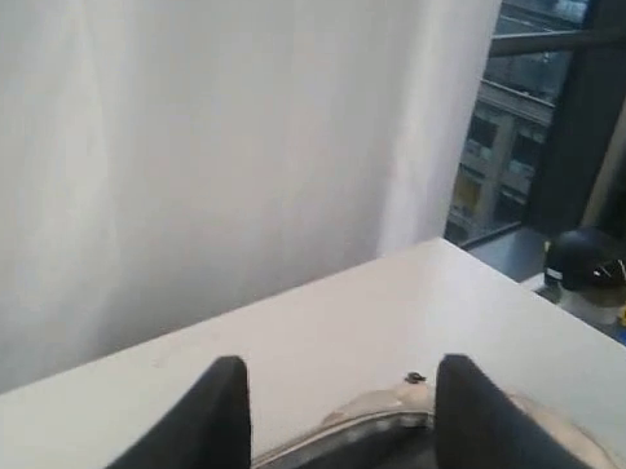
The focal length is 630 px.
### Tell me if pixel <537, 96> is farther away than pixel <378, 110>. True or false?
True.

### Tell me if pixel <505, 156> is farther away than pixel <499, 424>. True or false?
True.

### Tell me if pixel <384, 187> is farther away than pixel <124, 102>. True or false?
True.

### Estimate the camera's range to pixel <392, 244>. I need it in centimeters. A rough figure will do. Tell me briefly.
Close to 99 centimetres.

